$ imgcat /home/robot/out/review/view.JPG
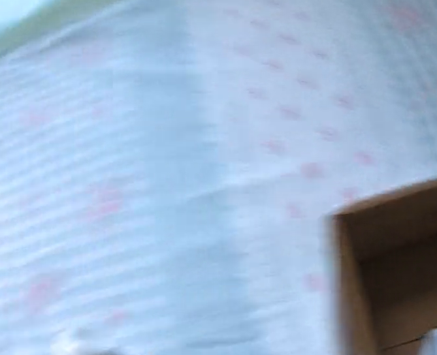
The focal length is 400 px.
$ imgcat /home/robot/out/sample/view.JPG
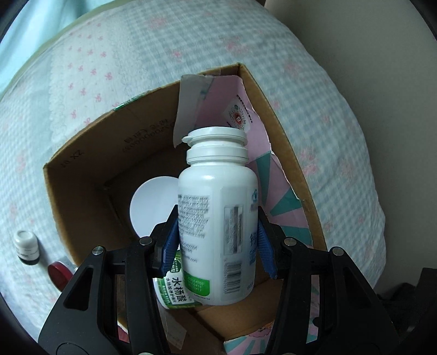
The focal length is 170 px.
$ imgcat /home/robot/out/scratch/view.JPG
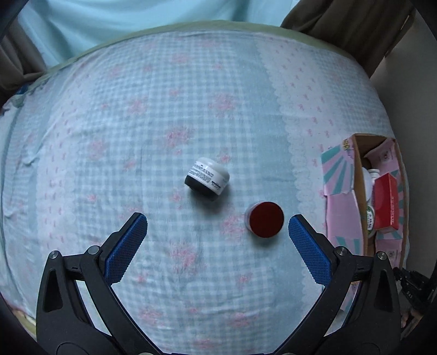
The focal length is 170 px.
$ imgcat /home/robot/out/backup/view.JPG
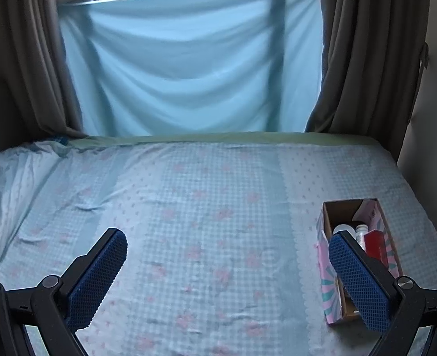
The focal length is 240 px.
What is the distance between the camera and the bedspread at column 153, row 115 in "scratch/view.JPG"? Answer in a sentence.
The scene depth at the bedspread at column 153, row 115 in "scratch/view.JPG" is 10.8 in.
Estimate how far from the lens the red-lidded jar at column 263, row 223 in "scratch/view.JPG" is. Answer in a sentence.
The range from the camera to the red-lidded jar at column 263, row 223 in "scratch/view.JPG" is 8.2 in.
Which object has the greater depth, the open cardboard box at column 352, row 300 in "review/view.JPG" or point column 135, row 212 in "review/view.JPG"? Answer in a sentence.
Between the open cardboard box at column 352, row 300 in "review/view.JPG" and point column 135, row 212 in "review/view.JPG", the object deeper in the scene is point column 135, row 212 in "review/view.JPG".
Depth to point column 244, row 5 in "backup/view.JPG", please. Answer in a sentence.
The distance between the lens and point column 244, row 5 in "backup/view.JPG" is 32.5 in.
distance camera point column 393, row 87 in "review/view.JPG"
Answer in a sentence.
The distance from the camera to point column 393, row 87 in "review/view.JPG" is 13.3 in.
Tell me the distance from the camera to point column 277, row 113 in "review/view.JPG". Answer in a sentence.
In camera coordinates, point column 277, row 113 in "review/view.JPG" has a depth of 13.8 in.
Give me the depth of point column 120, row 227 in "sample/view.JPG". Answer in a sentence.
Point column 120, row 227 in "sample/view.JPG" appears at a camera distance of 6.3 in.
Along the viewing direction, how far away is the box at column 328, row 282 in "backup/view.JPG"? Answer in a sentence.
The box at column 328, row 282 in "backup/view.JPG" is at a depth of 18.8 in.
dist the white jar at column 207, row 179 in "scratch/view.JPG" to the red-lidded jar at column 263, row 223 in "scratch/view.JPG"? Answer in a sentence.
The actual distance between the white jar at column 207, row 179 in "scratch/view.JPG" and the red-lidded jar at column 263, row 223 in "scratch/view.JPG" is close to 3.7 in.
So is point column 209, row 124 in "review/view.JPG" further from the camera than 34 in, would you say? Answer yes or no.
no
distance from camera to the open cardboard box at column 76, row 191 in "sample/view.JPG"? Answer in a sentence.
The depth of the open cardboard box at column 76, row 191 in "sample/view.JPG" is 4.3 in.
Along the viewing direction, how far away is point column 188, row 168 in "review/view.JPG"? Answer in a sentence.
Seen from the camera, point column 188, row 168 in "review/view.JPG" lies at a depth of 13.8 in.
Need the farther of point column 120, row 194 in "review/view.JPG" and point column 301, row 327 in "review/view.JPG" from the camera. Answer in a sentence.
Of point column 120, row 194 in "review/view.JPG" and point column 301, row 327 in "review/view.JPG", the more distant from the viewpoint is point column 120, row 194 in "review/view.JPG".
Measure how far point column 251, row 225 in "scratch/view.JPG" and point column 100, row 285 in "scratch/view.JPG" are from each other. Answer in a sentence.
Measured in 3D, the distance from point column 251, row 225 in "scratch/view.JPG" to point column 100, row 285 in "scratch/view.JPG" is 7.6 in.
